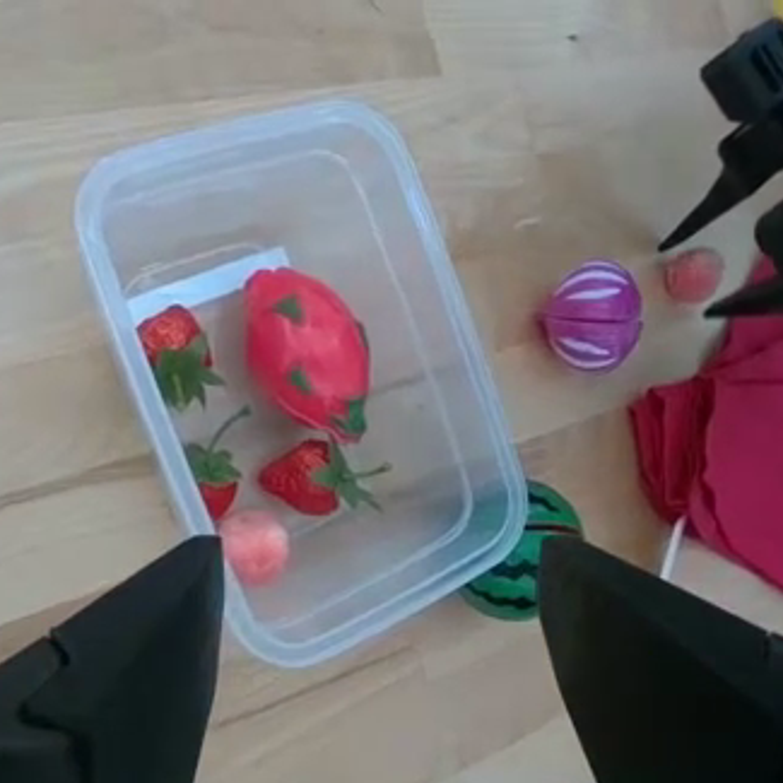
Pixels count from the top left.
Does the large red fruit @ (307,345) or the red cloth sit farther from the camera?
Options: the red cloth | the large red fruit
the red cloth
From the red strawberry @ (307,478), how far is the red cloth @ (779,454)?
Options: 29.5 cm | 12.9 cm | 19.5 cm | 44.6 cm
29.5 cm
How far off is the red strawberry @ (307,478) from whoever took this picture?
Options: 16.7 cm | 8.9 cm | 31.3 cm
31.3 cm
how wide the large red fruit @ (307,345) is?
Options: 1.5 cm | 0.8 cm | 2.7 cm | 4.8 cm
4.8 cm
